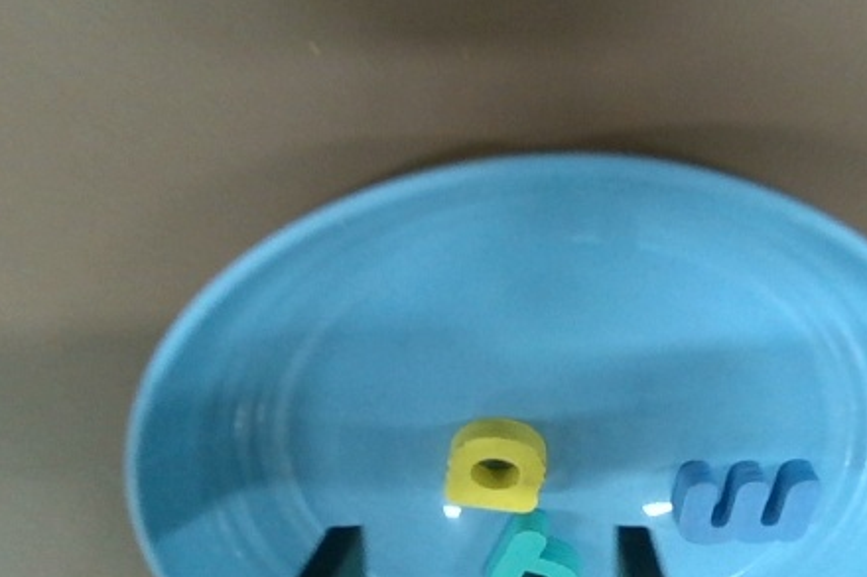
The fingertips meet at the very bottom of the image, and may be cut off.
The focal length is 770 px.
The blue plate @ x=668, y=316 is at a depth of 171 mm.
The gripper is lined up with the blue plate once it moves 40 mm right and 53 mm up.
